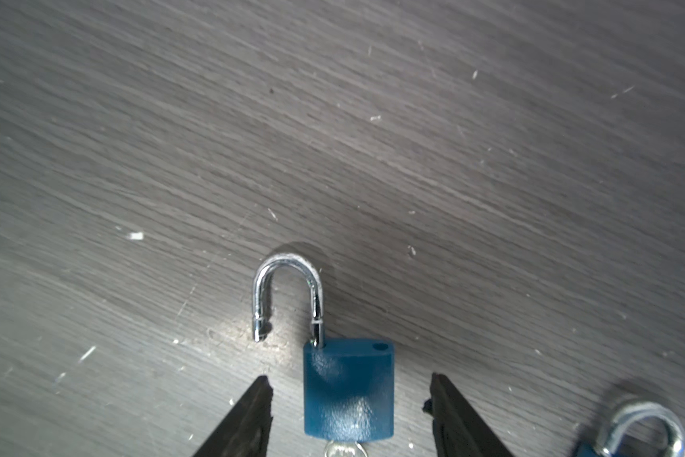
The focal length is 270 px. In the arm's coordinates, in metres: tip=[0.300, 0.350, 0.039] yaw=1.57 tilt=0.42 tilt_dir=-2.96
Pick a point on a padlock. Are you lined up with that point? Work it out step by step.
Padlock: at (346, 365)
Spot straight below the gripper: (351, 373)
Offset right in the image ≈ -0.002 m
Offset up in the image ≈ 0.003 m
Image right, in the arm's axes = (cos(yaw), sin(yaw)) = (cos(1.57), sin(1.57)) = (0.001, 1.000)
Image up, in the arm's axes = (-sin(yaw), cos(yaw)) = (-1.000, 0.001)
Move = offset right × image right + offset up × image up = -0.002 × (0.001, 1.000) + 0.003 × (-1.000, 0.001) = (-0.003, -0.002) m
New position = tip + move = (0.300, 0.350) + (-0.003, -0.002) = (0.297, 0.348) m
Length of the move = √((-0.003)² + (-0.002)²) = 0.004 m
Lined up (within 0.02 m)? 0.004 < 0.02, so yes
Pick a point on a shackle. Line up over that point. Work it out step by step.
Shackle: at (280, 259)
Spot straight below the gripper: (351, 373)
Offset right in the image ≈ -0.031 m
Offset up in the image ≈ 0.040 m
Image right, in the arm's axes = (cos(yaw), sin(yaw)) = (cos(1.57), sin(1.57)) = (0.001, 1.000)
Image up, in the arm's axes = (-sin(yaw), cos(yaw)) = (-1.000, 0.001)
Move = offset right × image right + offset up × image up = -0.031 × (0.001, 1.000) + 0.040 × (-1.000, 0.001) = (-0.040, -0.031) m
New position = tip + move = (0.300, 0.350) + (-0.040, -0.031) = (0.260, 0.319) m
Length of the move = √((-0.040)² + (-0.031)²) = 0.051 m
Lined up to begin with (within 0.02 m)? 0.051 ≥ 0.02, so no
